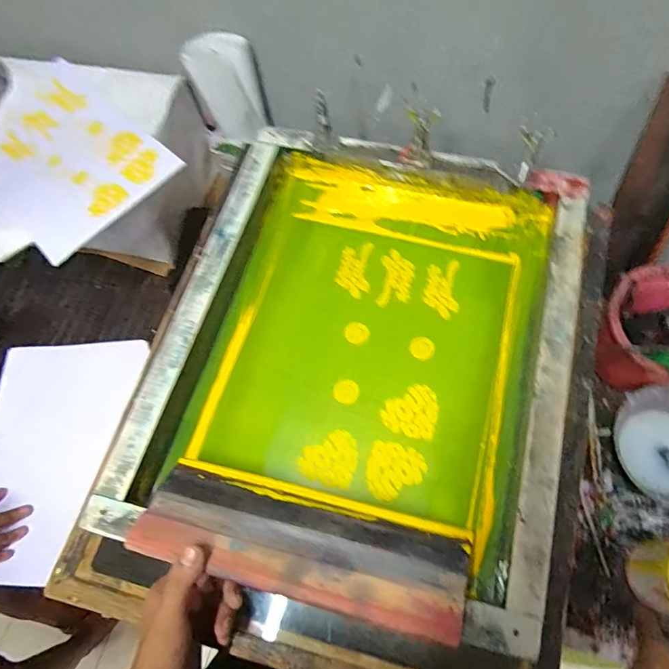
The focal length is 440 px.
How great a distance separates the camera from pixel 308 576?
1.092 feet

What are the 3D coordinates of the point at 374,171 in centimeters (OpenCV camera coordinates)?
(5.3, -20.3, 57.9)

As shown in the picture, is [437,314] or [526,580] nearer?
[526,580]

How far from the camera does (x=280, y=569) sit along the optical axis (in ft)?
1.099

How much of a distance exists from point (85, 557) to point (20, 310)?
49.6cm

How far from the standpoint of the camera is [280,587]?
0.328 m

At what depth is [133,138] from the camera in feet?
2.256

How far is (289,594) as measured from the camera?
0.326 m

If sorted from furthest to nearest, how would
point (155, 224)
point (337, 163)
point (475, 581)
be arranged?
point (155, 224)
point (337, 163)
point (475, 581)

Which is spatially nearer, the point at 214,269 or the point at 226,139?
the point at 214,269

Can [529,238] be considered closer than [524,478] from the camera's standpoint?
No

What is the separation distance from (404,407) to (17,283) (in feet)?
2.313

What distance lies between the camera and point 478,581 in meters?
0.368

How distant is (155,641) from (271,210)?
0.478 m

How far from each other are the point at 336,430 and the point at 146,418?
0.186 metres

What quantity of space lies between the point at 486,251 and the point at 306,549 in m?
0.391

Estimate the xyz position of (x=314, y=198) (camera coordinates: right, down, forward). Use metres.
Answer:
(-0.023, -0.170, 0.590)

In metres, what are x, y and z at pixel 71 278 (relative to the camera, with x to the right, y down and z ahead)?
(-0.437, -0.089, 0.784)

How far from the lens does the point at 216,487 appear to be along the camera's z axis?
393 mm

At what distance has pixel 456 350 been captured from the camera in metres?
0.479

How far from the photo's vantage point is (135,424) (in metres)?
0.430

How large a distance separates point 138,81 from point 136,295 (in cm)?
31.5

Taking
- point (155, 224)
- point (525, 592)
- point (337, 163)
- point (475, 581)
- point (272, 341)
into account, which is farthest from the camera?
point (155, 224)
